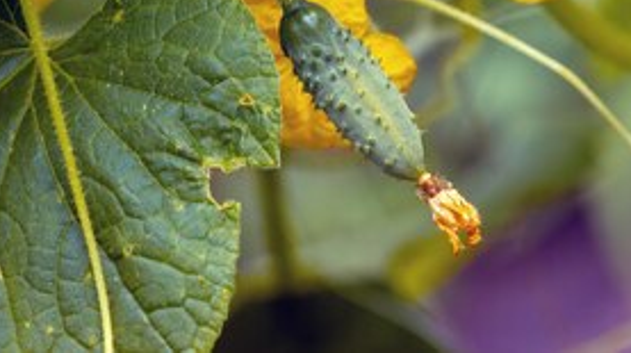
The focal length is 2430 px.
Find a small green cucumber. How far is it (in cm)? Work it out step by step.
Position in the image: (351, 89)
Edges: (288, 3), (420, 176)
Apparent size = √((420 - 288)² + (176 - 3)²) = 218 px
Physical size ≈ 4.3 cm
Depth = focal length × physical size / apparent size = 2430 × 4.3 / 218 = 47.9 cm
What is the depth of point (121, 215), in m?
0.499
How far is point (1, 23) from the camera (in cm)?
52.5
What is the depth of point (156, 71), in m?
0.506
